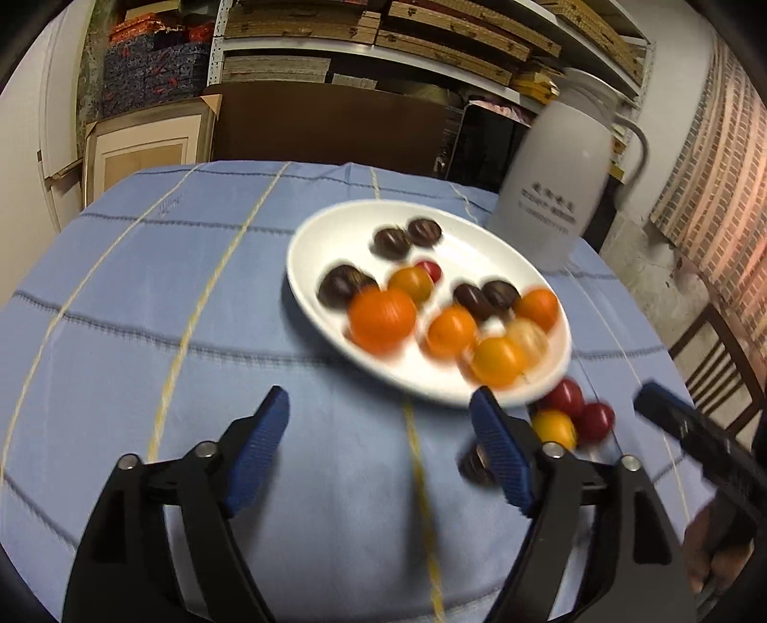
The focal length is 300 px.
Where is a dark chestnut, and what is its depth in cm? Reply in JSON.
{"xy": [467, 295], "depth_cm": 21.9}
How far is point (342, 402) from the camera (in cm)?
17.7
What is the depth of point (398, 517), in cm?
13.2
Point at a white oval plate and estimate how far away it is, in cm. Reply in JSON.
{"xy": [339, 234], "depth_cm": 27.9}
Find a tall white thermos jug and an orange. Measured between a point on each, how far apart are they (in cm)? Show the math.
Tall white thermos jug: at (555, 180), depth ~ 29.4 cm
Orange: at (382, 318), depth ~ 17.5 cm
Offset in the image plane ~ 27.9 cm
Depth offset = 29.4 - 17.5 = 11.9 cm
Distance = sqrt(offset in the image plane**2 + depth offset**2) = sqrt(27.9**2 + 11.9**2) = 30.3 cm
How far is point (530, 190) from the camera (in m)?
0.32
